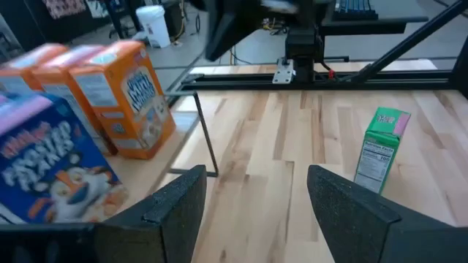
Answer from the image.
What is the forward (approach-axis) distance from the jaw tips to the blue cereal box seen at (62, 187), in m?
Answer:
About 0.062 m.
How far should I advance the hand so its fingertips are level with the orange cereal box seen at (18, 81), in m?
Answer:
About 0.167 m.
Estimate how much forward motion is left before the fingertips come level with the green cereal box seen at (385, 130). (in m)
Answer:
About 0.197 m.
Align with the green cereal box seen at (385, 130): left or right?
Answer:
Right.
Gripper-frame vertical error to the orange cereal box seen at (18, 81), in m?
Answer:
0.021 m up.
Which direction, left or right, aligns the end effector with the blue cereal box seen at (62, 187)?
Answer:
Left.
In this picture, the orange cereal box seen at (18, 81) is left of the gripper or right?
Answer:
Left.
What's the vertical misalignment between the gripper heading and the blue cereal box seen at (62, 187), seen in the wrist cam, in m?
Answer:
0.048 m down.
